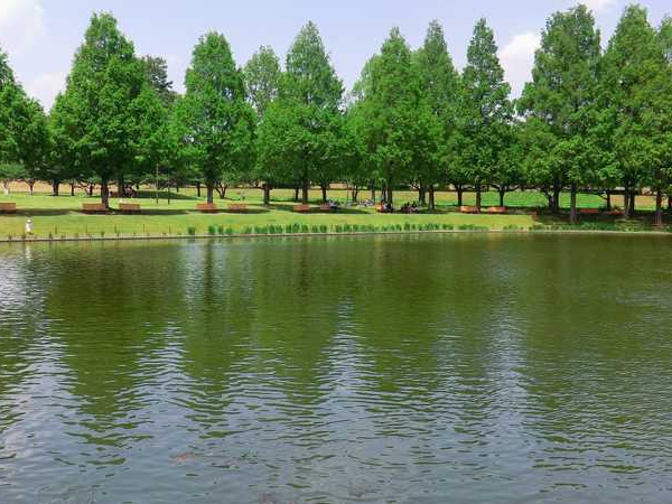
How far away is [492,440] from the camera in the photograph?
55.0 feet

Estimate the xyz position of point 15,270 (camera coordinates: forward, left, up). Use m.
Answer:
(44.99, 20.21, -1.17)

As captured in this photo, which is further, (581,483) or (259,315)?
(259,315)

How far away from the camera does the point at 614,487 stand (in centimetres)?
1441

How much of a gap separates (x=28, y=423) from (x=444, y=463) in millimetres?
9929

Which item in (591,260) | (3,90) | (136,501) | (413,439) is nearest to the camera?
(136,501)

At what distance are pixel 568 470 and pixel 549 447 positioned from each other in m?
1.29

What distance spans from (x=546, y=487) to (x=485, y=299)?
22.5 meters

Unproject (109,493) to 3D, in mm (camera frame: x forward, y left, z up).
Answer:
(13696, 4330, -4608)

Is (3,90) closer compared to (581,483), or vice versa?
(581,483)

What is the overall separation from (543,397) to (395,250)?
142ft

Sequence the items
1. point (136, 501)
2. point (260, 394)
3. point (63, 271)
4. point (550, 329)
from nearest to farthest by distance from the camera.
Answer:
1. point (136, 501)
2. point (260, 394)
3. point (550, 329)
4. point (63, 271)

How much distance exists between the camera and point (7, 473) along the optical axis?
14537 mm

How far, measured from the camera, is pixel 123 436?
54.7 ft

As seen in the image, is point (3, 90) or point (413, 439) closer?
point (413, 439)

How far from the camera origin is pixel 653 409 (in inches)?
758

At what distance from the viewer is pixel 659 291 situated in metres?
40.1

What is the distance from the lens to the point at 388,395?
20.0 metres

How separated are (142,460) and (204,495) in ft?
7.45

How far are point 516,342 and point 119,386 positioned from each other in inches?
568

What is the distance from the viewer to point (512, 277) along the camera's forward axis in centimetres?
4518

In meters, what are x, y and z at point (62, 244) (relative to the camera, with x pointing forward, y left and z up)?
(63.15, 24.15, 0.64)

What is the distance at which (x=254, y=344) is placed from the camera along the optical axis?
26102mm
